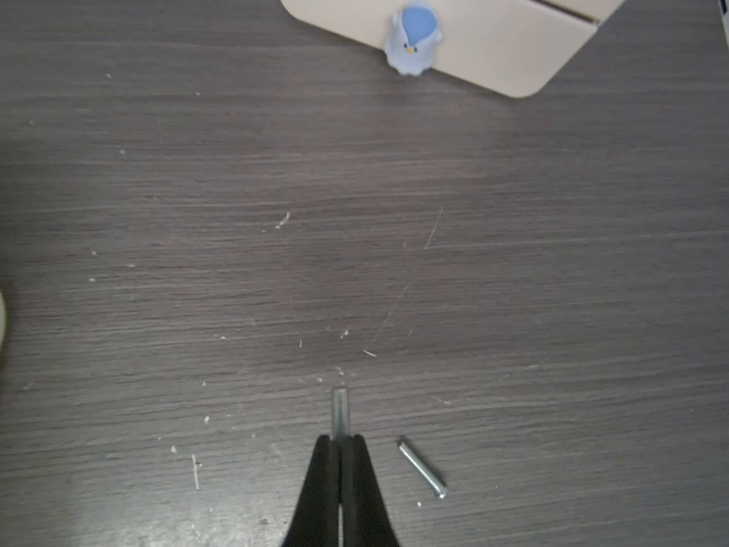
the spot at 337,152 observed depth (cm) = 18.8
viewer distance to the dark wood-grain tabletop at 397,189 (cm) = 19.0
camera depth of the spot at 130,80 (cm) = 17.6
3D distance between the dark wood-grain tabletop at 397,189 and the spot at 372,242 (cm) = 3.6
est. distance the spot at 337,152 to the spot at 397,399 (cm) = 14.1
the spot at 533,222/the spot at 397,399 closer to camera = spot at 397,399
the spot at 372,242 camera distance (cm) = 18.4
